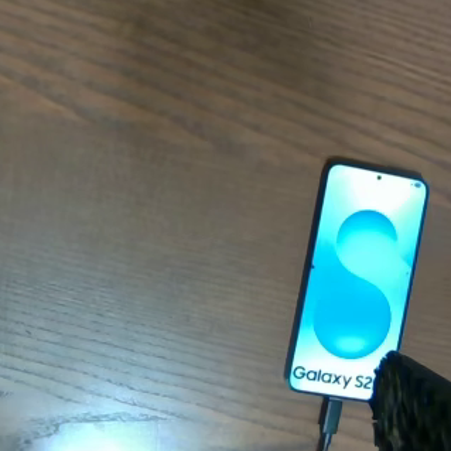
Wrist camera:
Let's figure out how wide the phone is. Round it.
7 centimetres
Next: overall length of the phone. Round it.
16 centimetres
